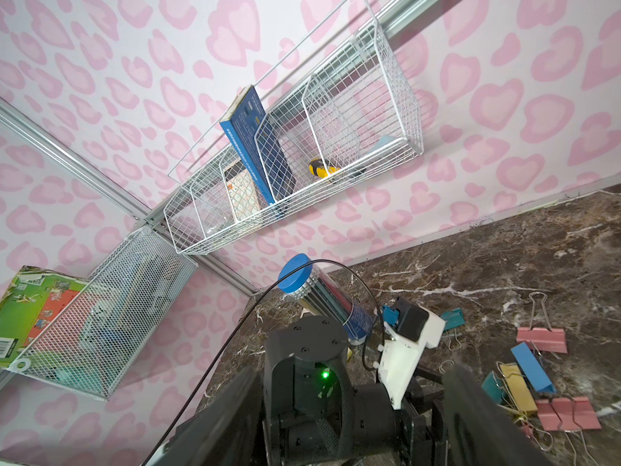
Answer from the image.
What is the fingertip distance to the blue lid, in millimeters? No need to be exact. Roughly 332 mm
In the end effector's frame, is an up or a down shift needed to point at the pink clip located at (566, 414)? Down
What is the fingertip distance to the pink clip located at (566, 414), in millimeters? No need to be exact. Roughly 324 mm
